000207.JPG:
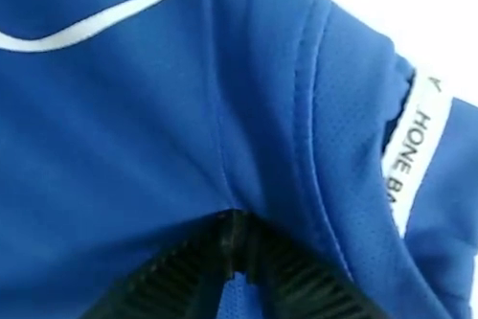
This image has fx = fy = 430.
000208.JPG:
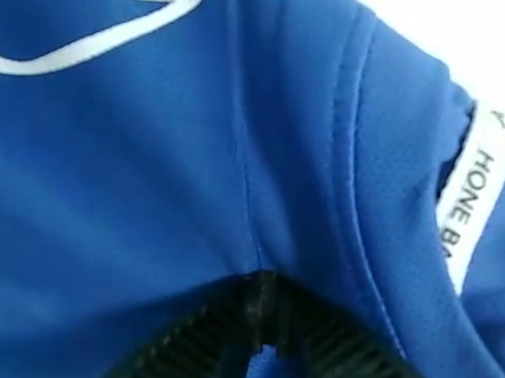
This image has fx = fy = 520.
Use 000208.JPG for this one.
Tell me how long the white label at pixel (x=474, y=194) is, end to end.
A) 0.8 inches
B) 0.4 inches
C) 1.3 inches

C

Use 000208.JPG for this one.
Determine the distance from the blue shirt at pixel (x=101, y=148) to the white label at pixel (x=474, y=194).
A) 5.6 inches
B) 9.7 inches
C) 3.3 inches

C

